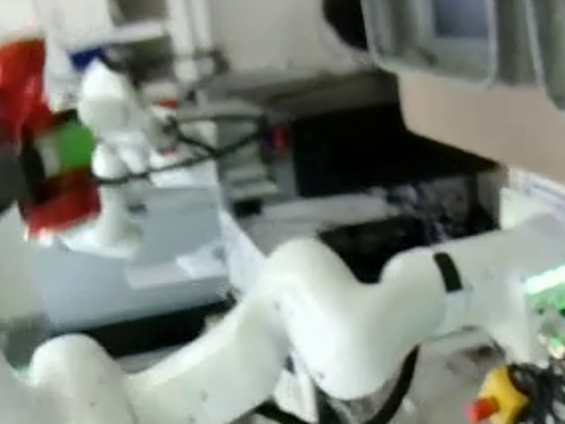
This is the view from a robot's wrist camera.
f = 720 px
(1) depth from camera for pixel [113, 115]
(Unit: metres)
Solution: about 1.933 m
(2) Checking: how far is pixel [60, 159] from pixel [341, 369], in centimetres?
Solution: about 52.3 cm
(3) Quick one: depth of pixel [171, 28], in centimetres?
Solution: about 564.5 cm
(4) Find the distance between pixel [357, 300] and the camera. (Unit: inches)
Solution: about 33.6 in
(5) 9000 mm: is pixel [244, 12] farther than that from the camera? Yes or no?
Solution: no
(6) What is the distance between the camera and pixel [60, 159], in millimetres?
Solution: about 407 mm
